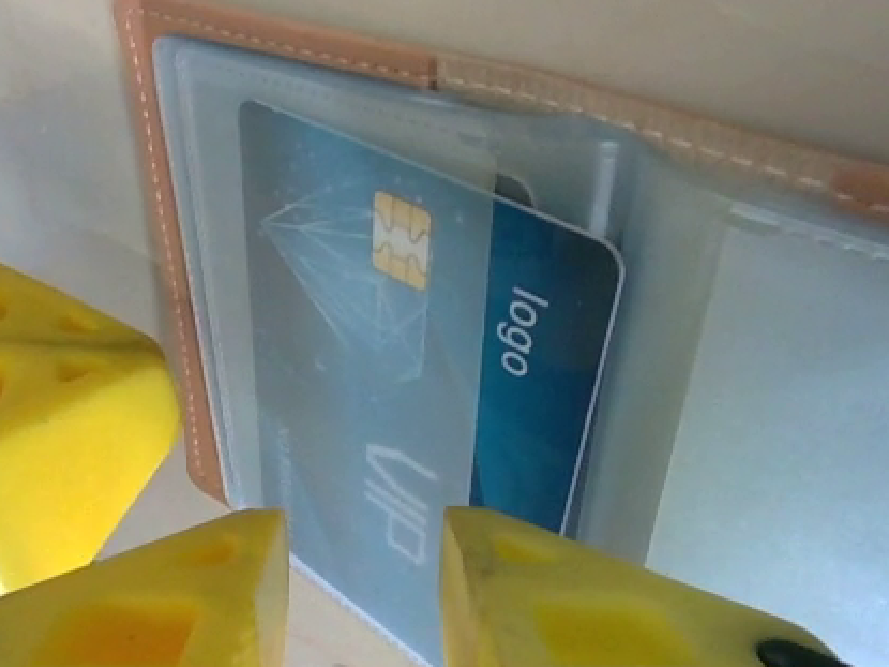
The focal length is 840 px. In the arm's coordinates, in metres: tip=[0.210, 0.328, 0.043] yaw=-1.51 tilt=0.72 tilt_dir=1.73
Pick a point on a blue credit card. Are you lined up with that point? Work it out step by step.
Blue credit card: pixel (401, 357)
Going straight down, the gripper lands at: (465, 459)
Gap right in the image ~ -0.011 m
Gap up in the image ~ 0.010 m
Image right, in the arm's axes = (cos(yaw), sin(yaw)) = (cos(-1.51), sin(-1.51)) = (0.061, -0.998)
Image up, in the arm's axes = (-sin(yaw), cos(yaw)) = (0.998, 0.061)
Move = gap right * image right + gap up * image up = -0.011 * (0.061, -0.998) + 0.010 * (0.998, 0.061) = (0.009, 0.012) m
Goal = tip + move = (0.210, 0.328) + (0.009, 0.012) = (0.219, 0.340) m
Distance to move = sqrt(0.009**2 + 0.012**2) = 0.015 m
Lined up (within 0.02 m)? 0.015 < 0.02, so yes
